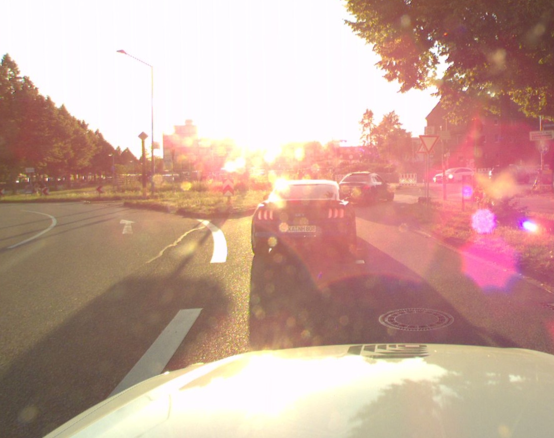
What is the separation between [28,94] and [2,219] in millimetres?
41981

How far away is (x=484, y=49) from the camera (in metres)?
8.77

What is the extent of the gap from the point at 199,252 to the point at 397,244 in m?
3.90

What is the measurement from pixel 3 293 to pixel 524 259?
7216 millimetres

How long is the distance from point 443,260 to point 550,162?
69.7m

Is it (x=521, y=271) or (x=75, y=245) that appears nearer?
(x=521, y=271)

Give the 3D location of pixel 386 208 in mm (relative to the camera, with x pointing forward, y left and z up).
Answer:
(18851, -4456, 369)

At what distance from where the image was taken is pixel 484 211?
12.8 metres

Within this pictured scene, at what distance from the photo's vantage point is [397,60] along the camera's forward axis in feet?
37.1

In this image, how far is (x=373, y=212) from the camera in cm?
1777

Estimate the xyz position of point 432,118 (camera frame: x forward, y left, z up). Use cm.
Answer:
(7402, -2523, 1582)

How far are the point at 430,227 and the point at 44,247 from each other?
340 inches

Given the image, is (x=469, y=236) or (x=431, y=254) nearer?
(x=431, y=254)

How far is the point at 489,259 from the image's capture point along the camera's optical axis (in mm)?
7634

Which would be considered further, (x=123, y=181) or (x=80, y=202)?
(x=123, y=181)

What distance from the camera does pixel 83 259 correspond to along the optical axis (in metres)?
10.1

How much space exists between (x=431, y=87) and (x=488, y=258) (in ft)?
30.3

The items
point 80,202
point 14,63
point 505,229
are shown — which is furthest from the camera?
point 14,63

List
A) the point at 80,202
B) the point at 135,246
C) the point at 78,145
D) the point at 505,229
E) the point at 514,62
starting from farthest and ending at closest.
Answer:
the point at 78,145, the point at 80,202, the point at 135,246, the point at 505,229, the point at 514,62

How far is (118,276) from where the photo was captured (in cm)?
815

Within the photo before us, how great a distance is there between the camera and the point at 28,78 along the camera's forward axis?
196 ft

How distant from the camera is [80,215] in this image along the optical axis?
73.2 ft

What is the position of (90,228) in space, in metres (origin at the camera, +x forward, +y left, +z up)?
(15.84, 5.16, -0.17)
